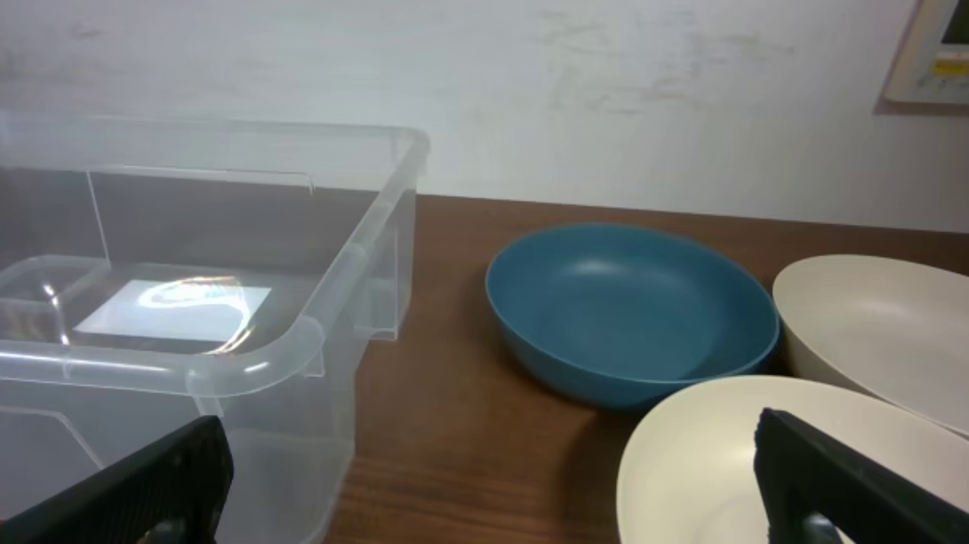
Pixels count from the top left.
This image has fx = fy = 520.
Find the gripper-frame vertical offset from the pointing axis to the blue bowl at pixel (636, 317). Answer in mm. For the arm to point straight at the blue bowl at pixel (636, 317), its up/down shift in the gripper frame is 149 millimeters down.
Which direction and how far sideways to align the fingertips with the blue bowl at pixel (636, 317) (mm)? The lateral offset of the blue bowl at pixel (636, 317) from the gripper fingertips is 123 millimeters to the right.
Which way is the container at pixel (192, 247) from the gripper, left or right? In this image, the container at pixel (192, 247) sits on the gripper's left.
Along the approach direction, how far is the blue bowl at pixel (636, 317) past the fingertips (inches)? The approach-axis offset between the TCP and the blue bowl at pixel (636, 317) is 11.2 inches.
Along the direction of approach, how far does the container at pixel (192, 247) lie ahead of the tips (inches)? Measured along the approach axis, the fingertips are short of the container at pixel (192, 247) by 13.5 inches.
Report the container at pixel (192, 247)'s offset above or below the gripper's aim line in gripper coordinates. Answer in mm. The TCP, moving up or down in gripper coordinates to center on the container at pixel (192, 247), needs to go 114 millimeters down.
